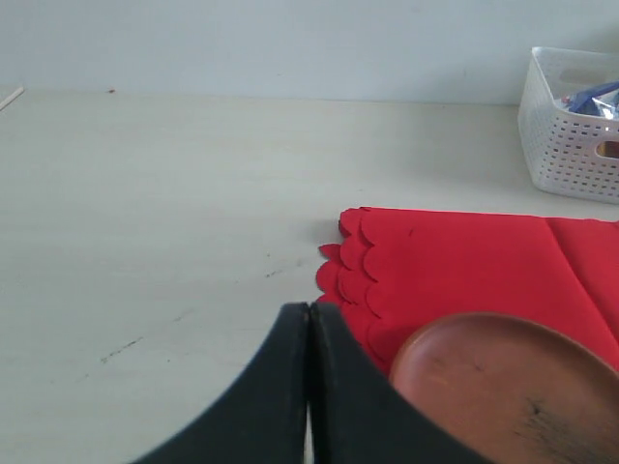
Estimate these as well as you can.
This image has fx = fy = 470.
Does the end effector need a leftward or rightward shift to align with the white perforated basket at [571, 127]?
right
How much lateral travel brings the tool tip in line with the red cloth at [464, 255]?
4.9 inches to the right
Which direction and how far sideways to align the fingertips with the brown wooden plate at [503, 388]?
4.5 inches to the right
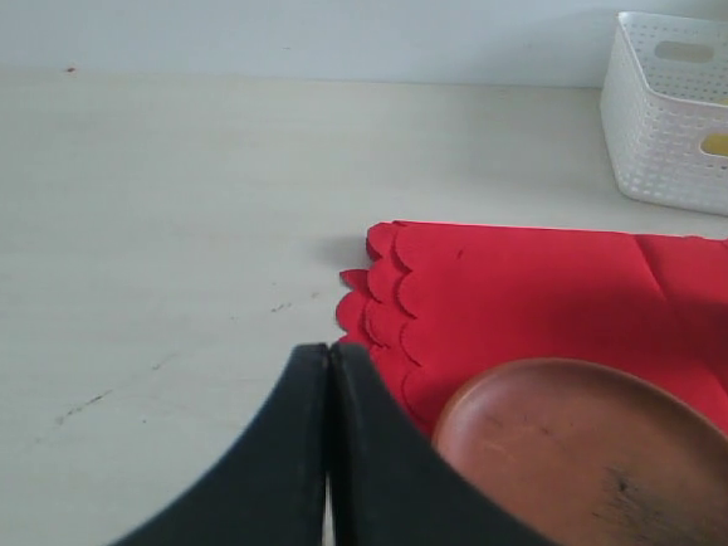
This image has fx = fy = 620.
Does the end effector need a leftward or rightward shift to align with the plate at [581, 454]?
right
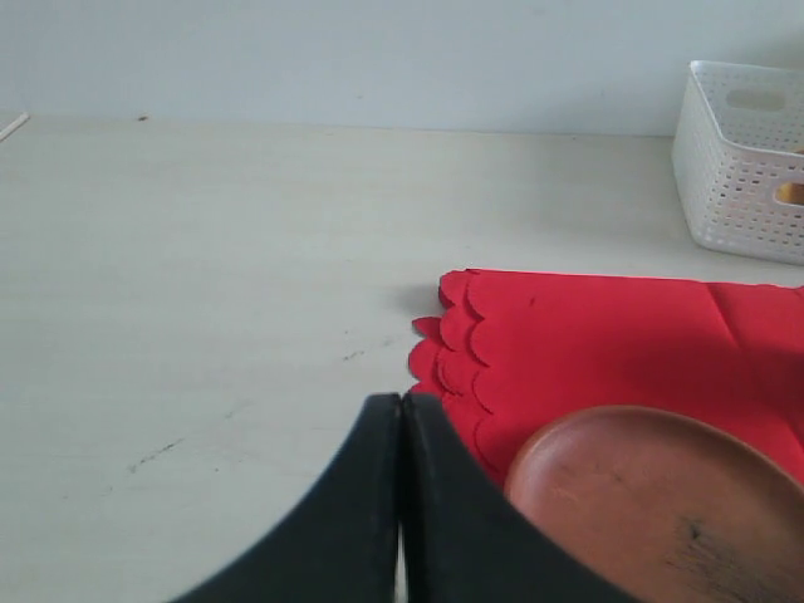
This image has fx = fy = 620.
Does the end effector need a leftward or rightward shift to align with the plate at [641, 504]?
right
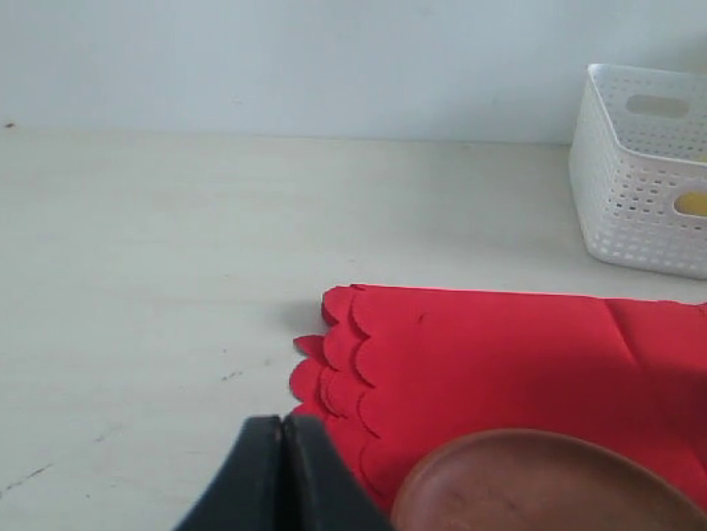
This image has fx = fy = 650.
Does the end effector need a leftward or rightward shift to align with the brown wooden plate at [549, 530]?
right
